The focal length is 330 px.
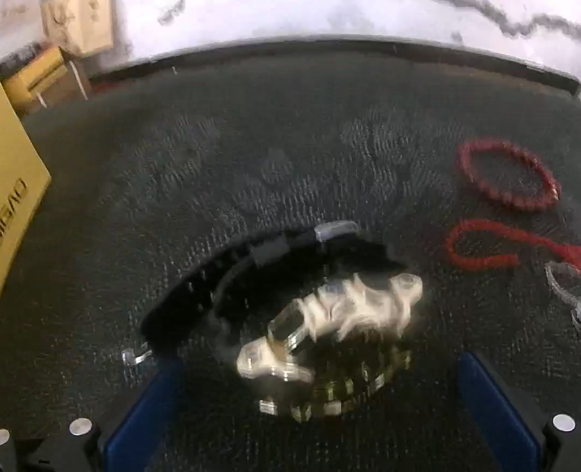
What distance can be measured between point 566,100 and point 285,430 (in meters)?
0.39

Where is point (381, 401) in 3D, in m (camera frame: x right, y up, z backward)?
(0.030, -0.056, -0.101)

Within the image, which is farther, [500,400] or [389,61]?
[389,61]

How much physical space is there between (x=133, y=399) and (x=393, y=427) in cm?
8.3

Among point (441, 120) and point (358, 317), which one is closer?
point (358, 317)

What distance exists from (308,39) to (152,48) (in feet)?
2.31

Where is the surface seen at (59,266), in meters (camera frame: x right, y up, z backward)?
(-0.126, -0.014, -0.149)

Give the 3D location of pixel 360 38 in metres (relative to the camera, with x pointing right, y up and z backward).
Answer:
(0.277, 0.845, -1.218)

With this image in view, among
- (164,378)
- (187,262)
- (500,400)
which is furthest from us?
(187,262)

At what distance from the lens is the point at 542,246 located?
0.13 meters

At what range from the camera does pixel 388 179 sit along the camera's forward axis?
0.544ft

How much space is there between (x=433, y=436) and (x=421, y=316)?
0.05 metres

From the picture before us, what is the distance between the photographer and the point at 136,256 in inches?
5.84

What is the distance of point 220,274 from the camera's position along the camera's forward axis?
4.27 inches

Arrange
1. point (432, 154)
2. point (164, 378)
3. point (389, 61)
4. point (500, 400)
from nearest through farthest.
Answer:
point (500, 400) < point (164, 378) < point (432, 154) < point (389, 61)

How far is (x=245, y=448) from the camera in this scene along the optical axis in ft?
0.31

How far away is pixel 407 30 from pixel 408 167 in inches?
53.87

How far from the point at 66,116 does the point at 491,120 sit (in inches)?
15.16

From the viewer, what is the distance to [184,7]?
1.12 meters

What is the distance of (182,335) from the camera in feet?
0.36

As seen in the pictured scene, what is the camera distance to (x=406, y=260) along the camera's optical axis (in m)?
0.14

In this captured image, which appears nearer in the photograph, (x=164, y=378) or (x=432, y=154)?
(x=164, y=378)

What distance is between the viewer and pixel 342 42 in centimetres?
123.8
